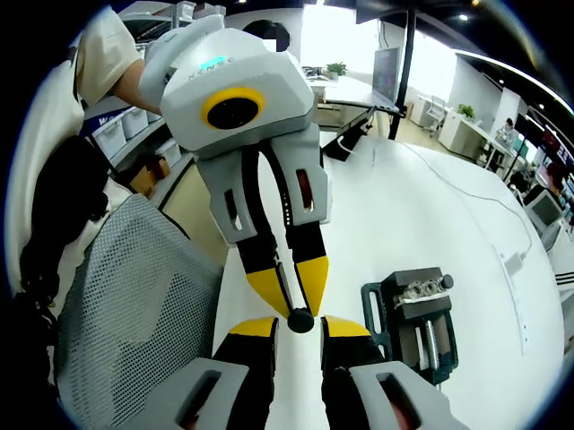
[request] How distant is point (455, 211) from the stopper seen at (299, 319)?
Options: 447 mm | 2345 mm | 777 mm | 1349 mm
[reply] 447 mm
[request] How far is point (447, 262) located from the vise seen at (403, 313)?
Options: 257 mm | 176 mm
[reply] 176 mm
[request] What's the z-distance of point (303, 331) from the camera?
Options: 56 mm | 112 mm | 28 mm | 225 mm
[reply] 112 mm
[request] Depth-wise, which is further back, point (223, 217) or the vise seen at (403, 313)?
Options: the vise seen at (403, 313) | point (223, 217)
[reply] the vise seen at (403, 313)
